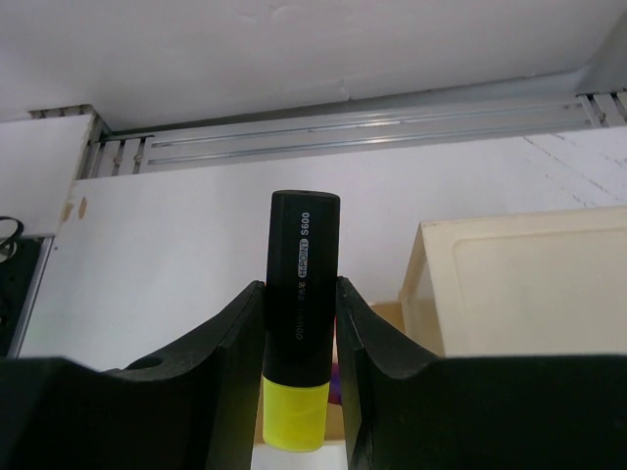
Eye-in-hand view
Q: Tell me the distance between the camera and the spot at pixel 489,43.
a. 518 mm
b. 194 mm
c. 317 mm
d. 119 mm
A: a. 518 mm
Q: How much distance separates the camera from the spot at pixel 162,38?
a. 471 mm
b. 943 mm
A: a. 471 mm
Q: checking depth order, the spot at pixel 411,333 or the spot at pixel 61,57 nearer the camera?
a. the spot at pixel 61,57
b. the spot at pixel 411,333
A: b. the spot at pixel 411,333
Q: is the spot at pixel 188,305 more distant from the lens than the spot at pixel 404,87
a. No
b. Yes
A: a. No
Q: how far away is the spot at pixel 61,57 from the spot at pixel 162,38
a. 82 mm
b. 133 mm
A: b. 133 mm
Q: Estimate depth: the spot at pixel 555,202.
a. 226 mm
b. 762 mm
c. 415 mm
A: c. 415 mm
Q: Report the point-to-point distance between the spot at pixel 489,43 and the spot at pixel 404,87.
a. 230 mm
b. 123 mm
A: b. 123 mm
